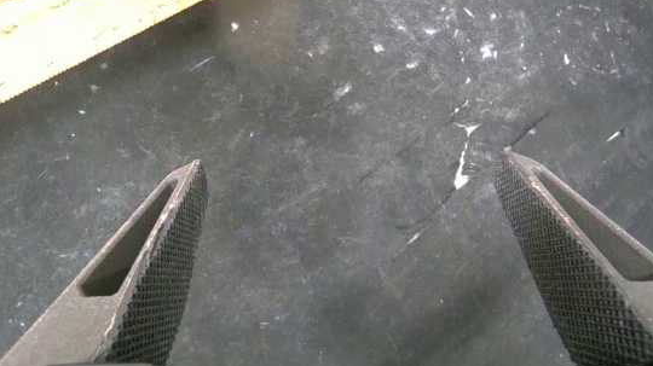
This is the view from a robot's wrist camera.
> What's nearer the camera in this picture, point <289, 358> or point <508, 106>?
point <289, 358>
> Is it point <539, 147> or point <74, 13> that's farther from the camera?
point <539, 147>
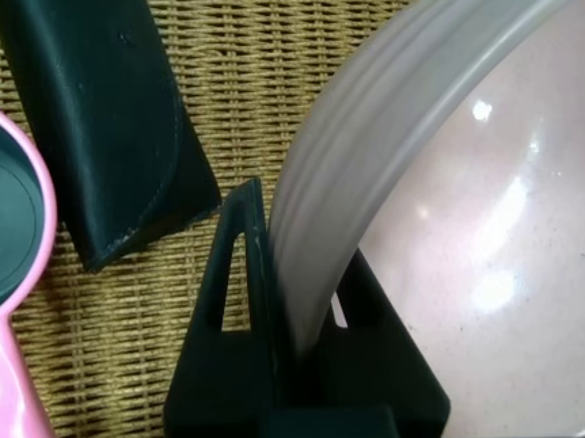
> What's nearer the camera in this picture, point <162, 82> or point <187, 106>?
point <162, 82>
